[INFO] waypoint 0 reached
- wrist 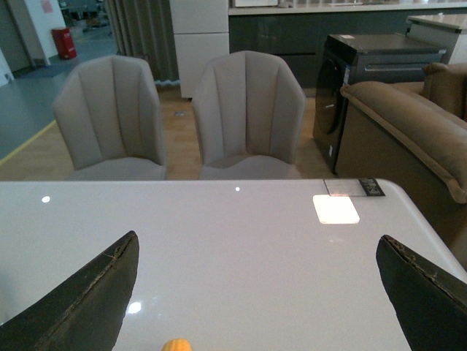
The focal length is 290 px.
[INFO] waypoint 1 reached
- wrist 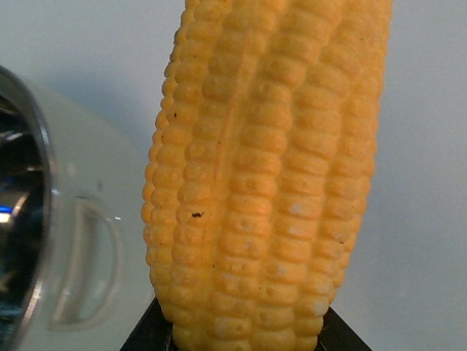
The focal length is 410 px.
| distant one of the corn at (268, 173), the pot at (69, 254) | the pot |
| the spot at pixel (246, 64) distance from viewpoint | 74 millimetres |
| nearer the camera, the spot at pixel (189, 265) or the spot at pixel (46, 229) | the spot at pixel (189, 265) |
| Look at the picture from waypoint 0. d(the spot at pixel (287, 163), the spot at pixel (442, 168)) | 612 millimetres |
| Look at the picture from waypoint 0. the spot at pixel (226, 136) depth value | 1336 millimetres |
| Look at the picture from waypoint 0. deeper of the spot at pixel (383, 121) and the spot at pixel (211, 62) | the spot at pixel (383, 121) |
